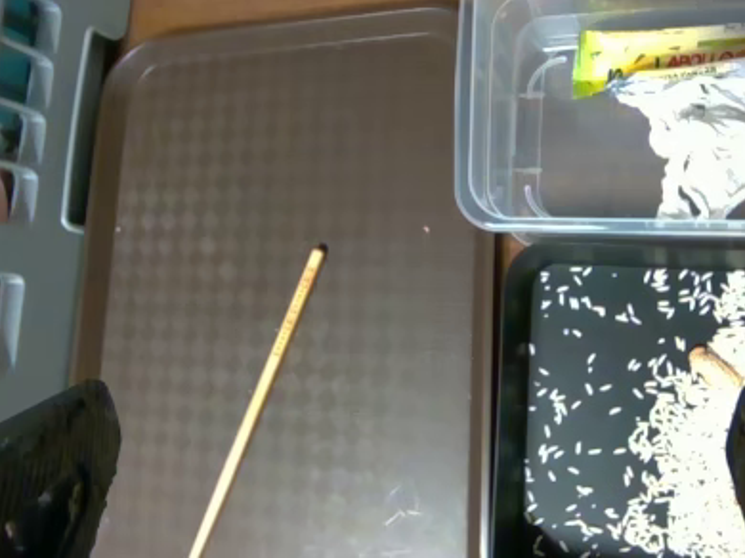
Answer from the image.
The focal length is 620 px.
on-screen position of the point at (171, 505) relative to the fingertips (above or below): below
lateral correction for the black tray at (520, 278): right
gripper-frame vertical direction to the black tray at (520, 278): down
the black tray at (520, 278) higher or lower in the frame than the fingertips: higher
